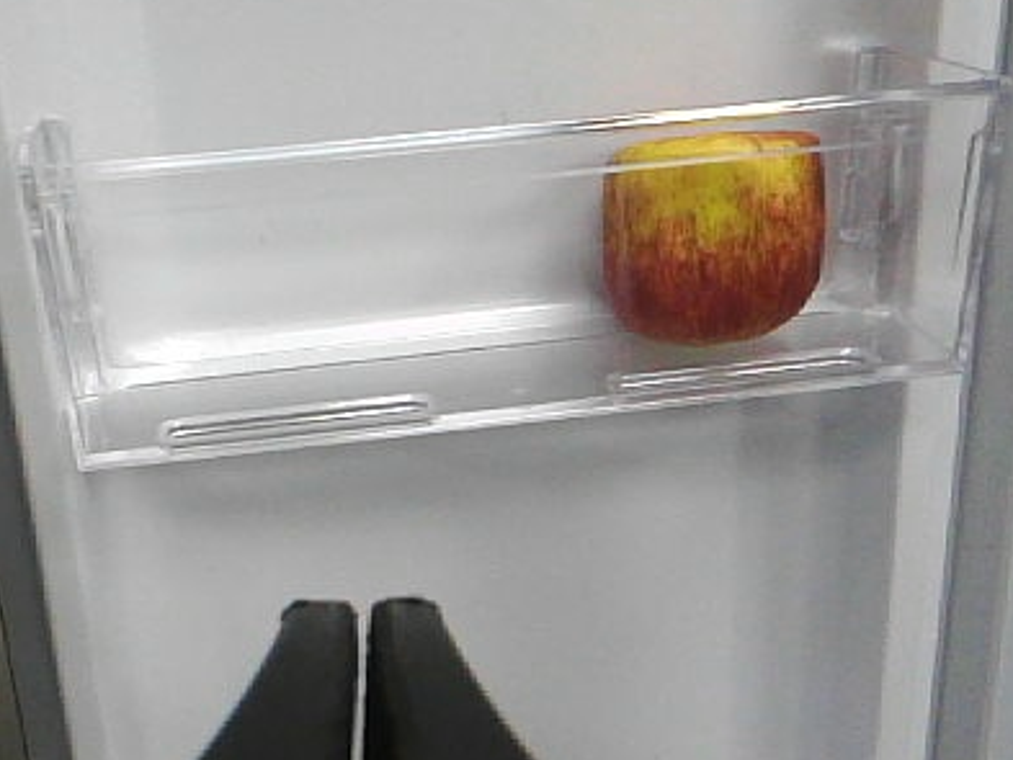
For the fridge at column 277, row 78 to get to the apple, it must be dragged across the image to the right.
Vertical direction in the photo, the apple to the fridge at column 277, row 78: up.
